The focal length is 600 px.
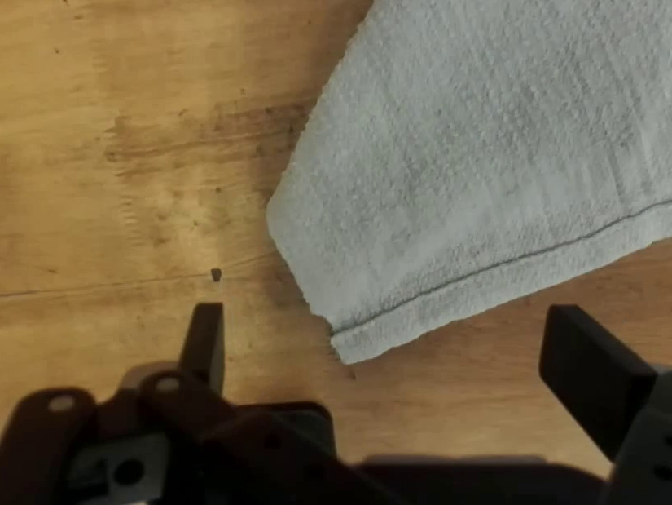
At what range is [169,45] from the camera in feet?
0.738

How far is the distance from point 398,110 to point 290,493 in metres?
0.167

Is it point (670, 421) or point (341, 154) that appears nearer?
point (670, 421)

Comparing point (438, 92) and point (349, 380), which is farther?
point (349, 380)

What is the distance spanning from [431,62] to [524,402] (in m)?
0.158

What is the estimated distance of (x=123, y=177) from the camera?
0.245 metres

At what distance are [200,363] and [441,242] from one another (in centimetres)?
14.3

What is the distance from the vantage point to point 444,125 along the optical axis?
228mm

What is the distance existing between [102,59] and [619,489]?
0.221 m

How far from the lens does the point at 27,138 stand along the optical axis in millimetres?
239

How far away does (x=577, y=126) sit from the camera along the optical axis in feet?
0.756

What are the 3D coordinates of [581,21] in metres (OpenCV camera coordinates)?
(0.085, -0.080, 0.217)

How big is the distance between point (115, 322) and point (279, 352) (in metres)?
0.078

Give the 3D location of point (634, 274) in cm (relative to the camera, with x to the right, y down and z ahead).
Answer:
(12.1, 0.9, 25.8)

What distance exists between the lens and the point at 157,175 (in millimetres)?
244

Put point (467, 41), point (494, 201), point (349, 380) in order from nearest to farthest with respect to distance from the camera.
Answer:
point (467, 41) < point (494, 201) < point (349, 380)

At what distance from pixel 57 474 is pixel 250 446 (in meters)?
0.029

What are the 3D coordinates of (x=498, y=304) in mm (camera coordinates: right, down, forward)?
(68, 22, 263)

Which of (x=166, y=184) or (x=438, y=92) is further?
(x=166, y=184)

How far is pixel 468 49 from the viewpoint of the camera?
8.60 inches

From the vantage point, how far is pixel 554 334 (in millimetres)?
162

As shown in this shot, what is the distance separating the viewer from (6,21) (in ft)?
0.727

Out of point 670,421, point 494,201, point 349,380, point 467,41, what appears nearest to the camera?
point 670,421
